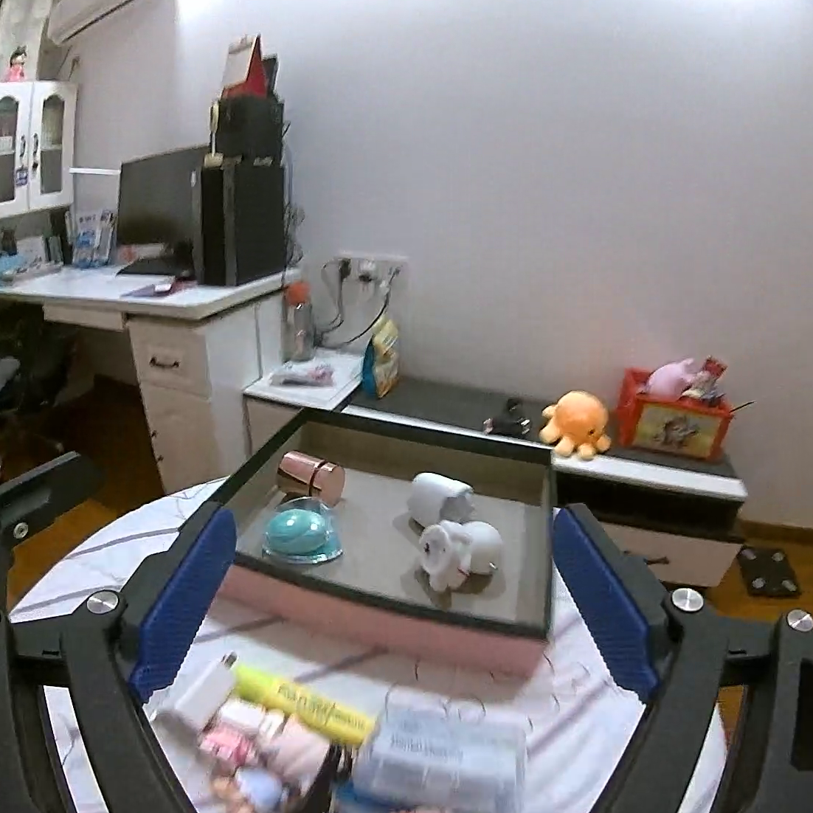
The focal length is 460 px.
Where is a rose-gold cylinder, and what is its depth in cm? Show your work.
Location: (312, 472)
Edges: (280, 461), (343, 489)
Span in the image = √((343 - 280)² + (489 - 461)²) = 69 px
Actual span ≈ 6.6 cm
Distance from the camera = focal length × actual span / span in the image = 460 × 6.6 / 69 = 44.0 cm
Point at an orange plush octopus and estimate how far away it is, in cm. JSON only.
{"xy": [576, 421], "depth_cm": 109.3}
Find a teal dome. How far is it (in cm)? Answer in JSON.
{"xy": [301, 532], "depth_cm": 35.8}
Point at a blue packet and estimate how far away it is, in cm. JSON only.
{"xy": [445, 754], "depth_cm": 19.0}
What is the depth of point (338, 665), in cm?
27.4
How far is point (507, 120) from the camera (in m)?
1.129
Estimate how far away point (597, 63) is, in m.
0.965
